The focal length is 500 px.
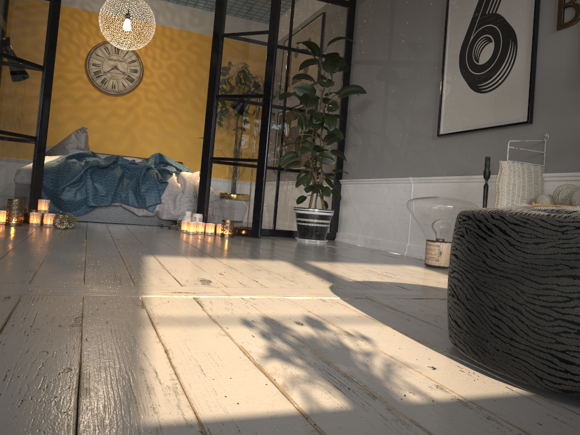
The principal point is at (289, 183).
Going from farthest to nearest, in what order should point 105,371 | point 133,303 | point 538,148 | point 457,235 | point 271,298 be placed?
point 538,148, point 271,298, point 133,303, point 457,235, point 105,371

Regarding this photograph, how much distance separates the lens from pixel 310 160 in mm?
4281

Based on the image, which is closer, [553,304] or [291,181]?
[553,304]

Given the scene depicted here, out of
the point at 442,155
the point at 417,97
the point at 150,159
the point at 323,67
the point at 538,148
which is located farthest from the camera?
the point at 150,159

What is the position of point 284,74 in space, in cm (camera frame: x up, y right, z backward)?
(103, -5, -475)

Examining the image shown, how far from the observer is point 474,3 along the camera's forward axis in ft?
11.1

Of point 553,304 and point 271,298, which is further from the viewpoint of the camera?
point 271,298

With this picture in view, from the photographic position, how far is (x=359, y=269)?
2.66 m

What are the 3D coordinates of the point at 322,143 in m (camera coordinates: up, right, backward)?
(0.39, 0.32, -4.89)

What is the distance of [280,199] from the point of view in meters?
4.72

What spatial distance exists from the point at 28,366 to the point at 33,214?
308 cm

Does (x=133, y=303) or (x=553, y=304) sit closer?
(x=553, y=304)

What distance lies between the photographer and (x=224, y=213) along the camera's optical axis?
4.34 m

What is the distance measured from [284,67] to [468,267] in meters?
3.91

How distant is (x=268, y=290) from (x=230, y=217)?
2.57m

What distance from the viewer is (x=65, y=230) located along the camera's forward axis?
3553 mm

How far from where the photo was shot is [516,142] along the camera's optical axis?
9.69 feet

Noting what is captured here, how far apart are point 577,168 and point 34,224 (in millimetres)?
3487

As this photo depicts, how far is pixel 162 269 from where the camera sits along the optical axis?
2.08 meters

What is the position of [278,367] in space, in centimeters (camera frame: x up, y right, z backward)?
(-35, -2, -96)

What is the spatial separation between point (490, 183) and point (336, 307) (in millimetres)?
1925

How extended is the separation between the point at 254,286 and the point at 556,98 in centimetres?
199

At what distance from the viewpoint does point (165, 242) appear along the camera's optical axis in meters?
3.28
